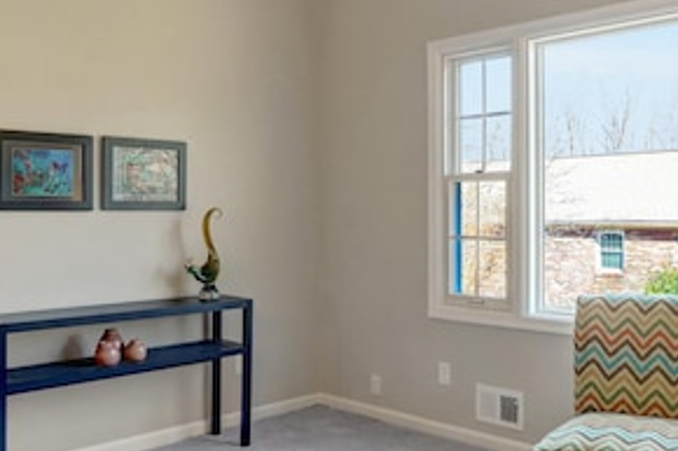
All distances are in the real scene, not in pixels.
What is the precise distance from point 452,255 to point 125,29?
82.0 inches

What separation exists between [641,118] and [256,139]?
226 centimetres

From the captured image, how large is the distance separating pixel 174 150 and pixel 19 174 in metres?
0.78

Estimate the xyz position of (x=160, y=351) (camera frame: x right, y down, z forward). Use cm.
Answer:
(-88, 64, 391)

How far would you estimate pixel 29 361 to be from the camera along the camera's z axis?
371 cm

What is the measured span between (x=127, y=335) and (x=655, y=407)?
2.67 metres

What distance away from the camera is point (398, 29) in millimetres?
4300

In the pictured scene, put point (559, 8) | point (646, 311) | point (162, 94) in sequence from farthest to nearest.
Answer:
point (162, 94) → point (559, 8) → point (646, 311)

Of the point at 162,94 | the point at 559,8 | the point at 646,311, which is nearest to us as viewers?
the point at 646,311

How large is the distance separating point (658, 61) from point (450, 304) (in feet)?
5.51

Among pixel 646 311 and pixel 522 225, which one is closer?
pixel 646 311

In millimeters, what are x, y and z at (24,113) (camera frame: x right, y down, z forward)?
(-1429, -521, 3713)

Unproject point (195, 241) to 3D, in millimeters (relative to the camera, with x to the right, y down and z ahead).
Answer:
(-773, 93, 4281)

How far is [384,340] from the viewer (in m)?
4.39

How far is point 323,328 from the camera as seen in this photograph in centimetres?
476

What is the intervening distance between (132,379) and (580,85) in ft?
9.15

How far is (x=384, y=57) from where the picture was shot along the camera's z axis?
4390 mm

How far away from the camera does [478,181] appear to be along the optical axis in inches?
154

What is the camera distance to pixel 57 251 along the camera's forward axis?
3808 mm

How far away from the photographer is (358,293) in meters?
4.56

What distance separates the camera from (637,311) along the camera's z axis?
2835 millimetres

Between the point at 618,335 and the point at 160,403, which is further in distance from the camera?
the point at 160,403
